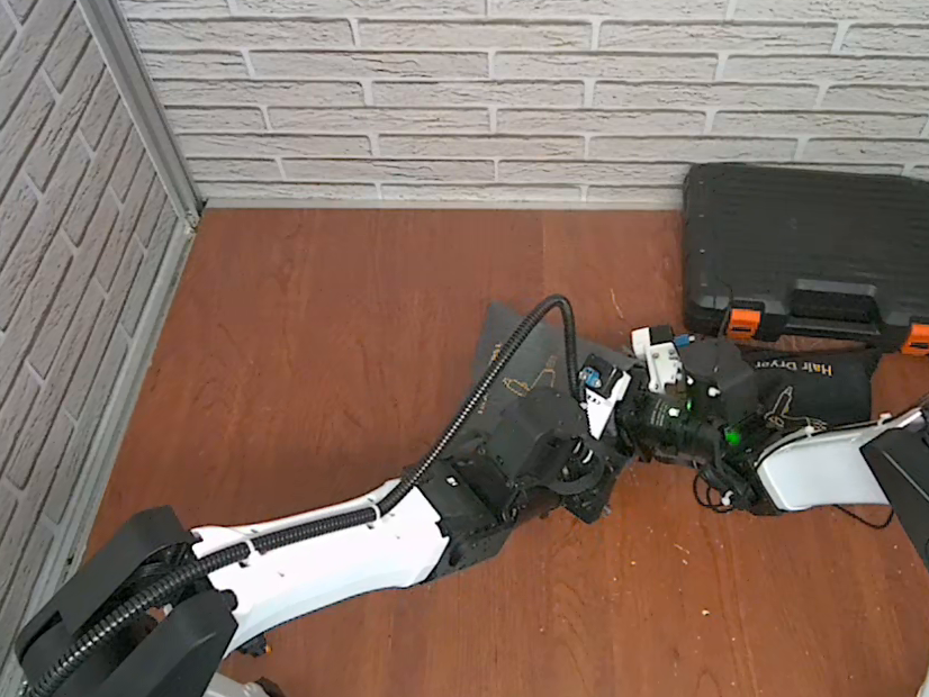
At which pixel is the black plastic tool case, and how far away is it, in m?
(890, 242), 1.125 m
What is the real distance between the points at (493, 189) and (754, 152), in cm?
39.2
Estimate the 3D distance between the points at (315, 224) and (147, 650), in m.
0.844
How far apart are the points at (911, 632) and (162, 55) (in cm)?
112.4
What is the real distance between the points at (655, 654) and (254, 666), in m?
0.408
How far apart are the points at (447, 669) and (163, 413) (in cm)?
47.9
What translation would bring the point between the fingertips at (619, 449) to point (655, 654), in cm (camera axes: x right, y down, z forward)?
3.6, 21.0, -0.5
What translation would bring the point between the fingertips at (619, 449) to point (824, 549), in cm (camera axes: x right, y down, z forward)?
23.5, 12.4, 6.6
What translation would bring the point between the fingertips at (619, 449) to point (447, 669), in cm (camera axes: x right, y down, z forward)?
-17.6, 22.1, -1.4
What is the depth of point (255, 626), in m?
0.476
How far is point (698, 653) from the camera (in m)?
0.832
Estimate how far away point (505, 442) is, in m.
0.638
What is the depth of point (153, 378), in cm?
102.9
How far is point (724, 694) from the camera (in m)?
0.810
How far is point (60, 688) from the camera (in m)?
0.436
